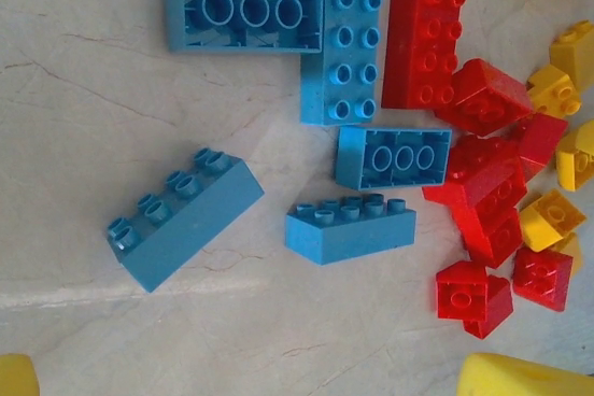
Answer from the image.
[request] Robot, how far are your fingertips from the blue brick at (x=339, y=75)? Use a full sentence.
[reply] From the fingertips, the distance to the blue brick at (x=339, y=75) comes to 151 mm.
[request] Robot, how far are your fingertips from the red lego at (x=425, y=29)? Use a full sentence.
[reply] From the fingertips, the distance to the red lego at (x=425, y=29) comes to 194 mm.
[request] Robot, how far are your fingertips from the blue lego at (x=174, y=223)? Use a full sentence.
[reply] From the fingertips, the distance to the blue lego at (x=174, y=223) comes to 84 mm.
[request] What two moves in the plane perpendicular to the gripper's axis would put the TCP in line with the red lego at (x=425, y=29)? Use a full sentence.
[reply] The in-plane displacement from the gripper axis to the red lego at (x=425, y=29) amounts to 90 mm right and 65 mm up.
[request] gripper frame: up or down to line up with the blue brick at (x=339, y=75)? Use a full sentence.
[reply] In gripper coordinates, pointing straight at the blue brick at (x=339, y=75) requires the gripper to move up.
